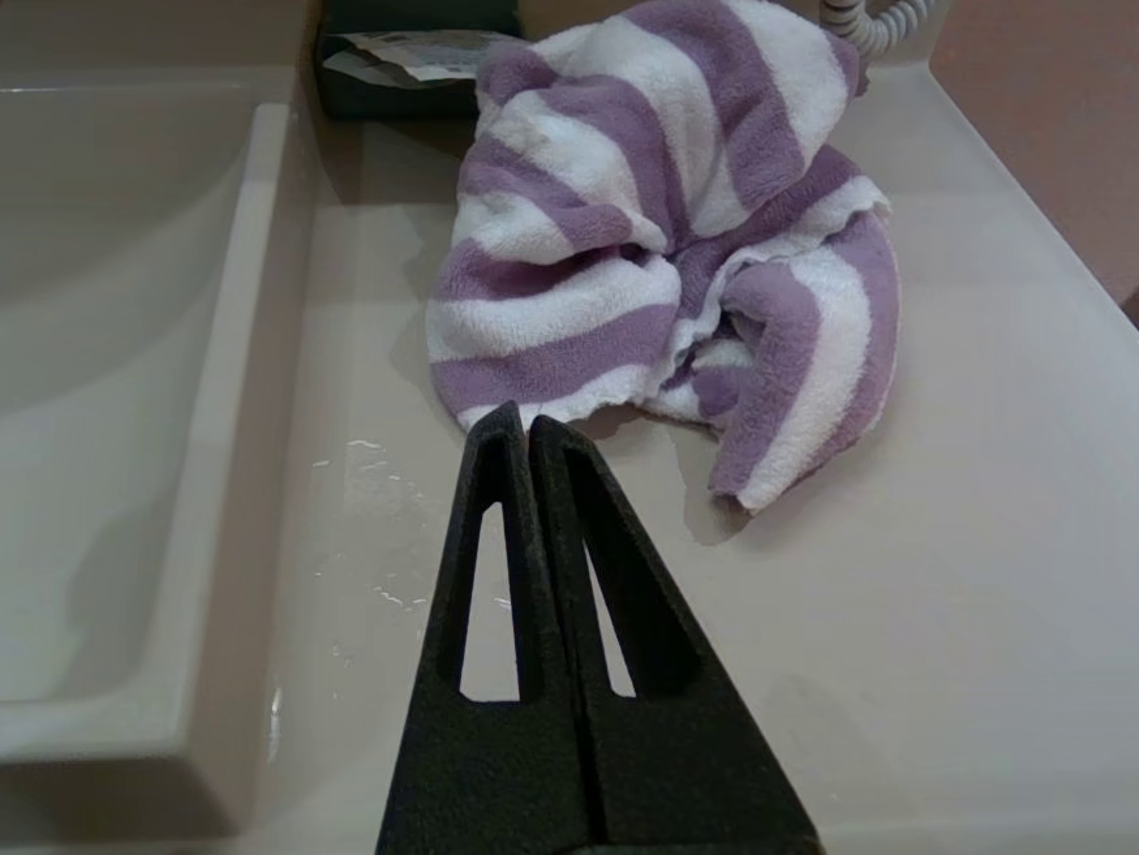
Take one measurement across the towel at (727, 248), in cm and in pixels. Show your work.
True size ≈ 16.6 cm
Endpoints: (459, 190), (899, 286)
Size in pixels = √((899 − 459)² + (286 − 190)²) = 450 px
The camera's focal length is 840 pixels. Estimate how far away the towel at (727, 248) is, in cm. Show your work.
Depth = focal length × true size ÷ size in pixels = 840 × 16.6 ÷ 450 = 31.0 cm
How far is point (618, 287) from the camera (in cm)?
30.1
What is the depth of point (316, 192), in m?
0.406
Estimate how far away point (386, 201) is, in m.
0.403
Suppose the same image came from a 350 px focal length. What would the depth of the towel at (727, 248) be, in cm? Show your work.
Depth = focal length × true size ÷ size in pixels = 350 × 16.6 ÷ 450 = 12.9 cm
